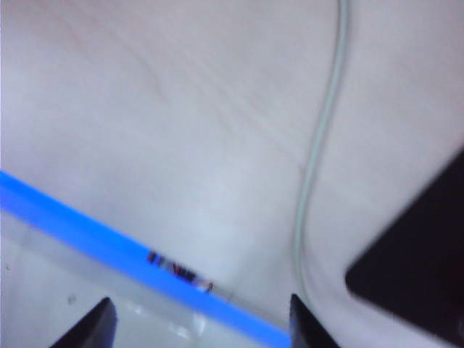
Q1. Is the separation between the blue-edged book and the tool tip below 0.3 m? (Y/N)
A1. Y.

